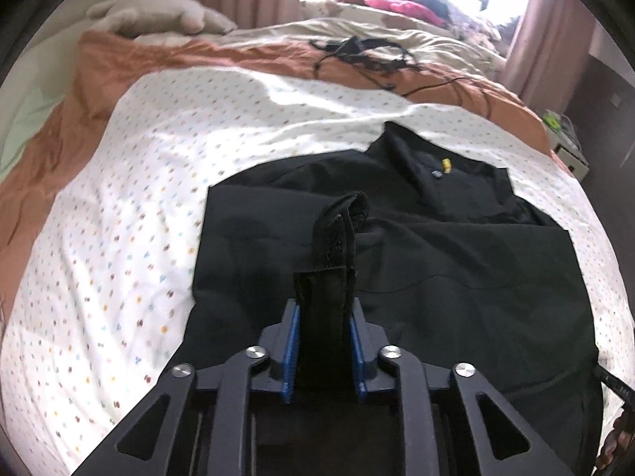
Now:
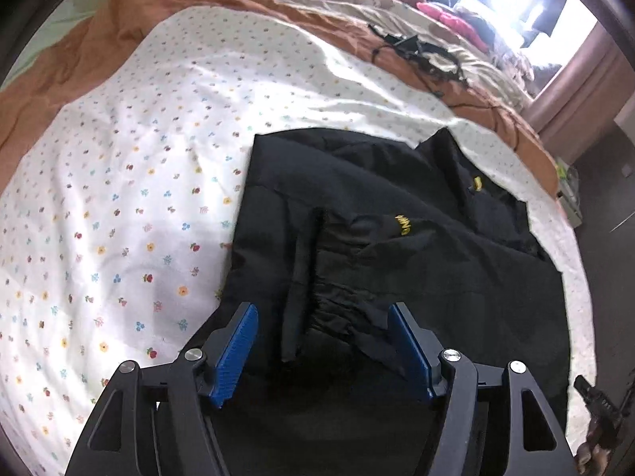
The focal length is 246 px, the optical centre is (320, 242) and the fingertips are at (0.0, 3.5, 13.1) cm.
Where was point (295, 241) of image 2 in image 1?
[240, 273]
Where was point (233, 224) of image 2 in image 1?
[193, 270]
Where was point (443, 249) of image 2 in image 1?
[397, 248]
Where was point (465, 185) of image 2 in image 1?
[426, 173]
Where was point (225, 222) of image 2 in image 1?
[190, 269]
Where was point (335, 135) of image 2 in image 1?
[279, 166]
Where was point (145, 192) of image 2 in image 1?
[130, 256]
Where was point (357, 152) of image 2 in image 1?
[292, 178]
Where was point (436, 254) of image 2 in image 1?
[390, 254]
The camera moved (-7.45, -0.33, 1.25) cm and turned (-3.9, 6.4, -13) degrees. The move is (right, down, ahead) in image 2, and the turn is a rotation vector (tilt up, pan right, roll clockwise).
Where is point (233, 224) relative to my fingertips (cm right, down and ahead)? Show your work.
Match in image 1: (193, 270)
Lens distortion: too large to triangulate
Depth by eye ≈ 18.9 cm
Right of the camera ≈ -7.1 cm
Down from the camera ≈ -1.4 cm
Offset = (right, down, depth) - fingertips = (-7.1, -1.4, 18.9) - (0.0, 3.5, 13.1) = (-7.1, -4.9, 5.8) cm
Between the fingers? no
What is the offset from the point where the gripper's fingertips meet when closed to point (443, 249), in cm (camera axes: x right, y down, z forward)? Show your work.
Match in image 1: (397, 248)
Lens distortion: too large to triangulate
Depth by eye ≈ 21.8 cm
Right of the camera ≈ 12.0 cm
Down from the camera ≈ 0.7 cm
Offset = (right, down, depth) - fingertips = (12.0, 0.7, 21.8) - (0.0, 3.5, 13.1) = (12.0, -2.8, 8.7) cm
Between the fingers? no
